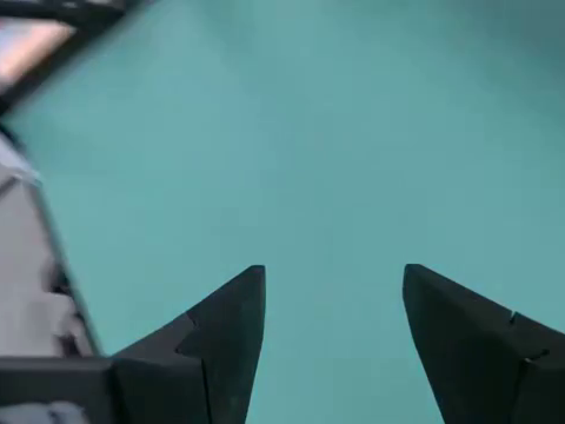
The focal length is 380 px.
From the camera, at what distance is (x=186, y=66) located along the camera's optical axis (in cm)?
50.1

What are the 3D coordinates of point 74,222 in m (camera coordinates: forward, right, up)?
(0.480, -0.258, -0.012)

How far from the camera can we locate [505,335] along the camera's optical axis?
0.205 feet

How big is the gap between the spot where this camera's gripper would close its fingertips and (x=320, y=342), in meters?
0.249

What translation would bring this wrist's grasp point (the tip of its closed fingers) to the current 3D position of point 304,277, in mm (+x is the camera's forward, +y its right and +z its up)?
(253, 6, -43)

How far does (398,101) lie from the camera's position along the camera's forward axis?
1.274 ft

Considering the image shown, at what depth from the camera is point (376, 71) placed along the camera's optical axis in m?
0.409

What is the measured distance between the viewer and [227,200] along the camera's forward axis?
417 mm

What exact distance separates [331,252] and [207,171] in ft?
0.573

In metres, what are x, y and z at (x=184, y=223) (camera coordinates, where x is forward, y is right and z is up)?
(0.426, -0.109, -0.012)

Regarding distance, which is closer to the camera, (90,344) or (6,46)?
(90,344)

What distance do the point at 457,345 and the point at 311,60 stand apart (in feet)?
1.372

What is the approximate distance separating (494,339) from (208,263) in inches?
14.04

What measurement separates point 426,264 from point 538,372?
291 millimetres

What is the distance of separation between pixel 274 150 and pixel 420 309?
0.341 meters

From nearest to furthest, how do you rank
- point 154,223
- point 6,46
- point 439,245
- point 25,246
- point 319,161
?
1. point 439,245
2. point 319,161
3. point 154,223
4. point 25,246
5. point 6,46

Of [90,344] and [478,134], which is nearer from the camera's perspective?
[478,134]

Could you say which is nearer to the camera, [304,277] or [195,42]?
[304,277]

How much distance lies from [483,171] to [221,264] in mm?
267

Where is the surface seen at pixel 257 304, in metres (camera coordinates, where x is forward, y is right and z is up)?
(0.089, -0.006, -0.022)

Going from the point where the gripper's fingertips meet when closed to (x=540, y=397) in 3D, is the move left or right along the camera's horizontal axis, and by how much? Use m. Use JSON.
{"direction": "right", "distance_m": 0.022}

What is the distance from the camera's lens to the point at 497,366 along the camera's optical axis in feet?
0.204

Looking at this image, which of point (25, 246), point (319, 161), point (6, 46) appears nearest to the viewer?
point (319, 161)

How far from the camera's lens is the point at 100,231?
18.13 inches

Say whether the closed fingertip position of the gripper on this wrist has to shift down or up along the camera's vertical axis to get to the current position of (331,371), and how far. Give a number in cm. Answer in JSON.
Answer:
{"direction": "down", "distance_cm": 11.9}

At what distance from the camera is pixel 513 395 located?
58mm

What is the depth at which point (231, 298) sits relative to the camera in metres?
0.081
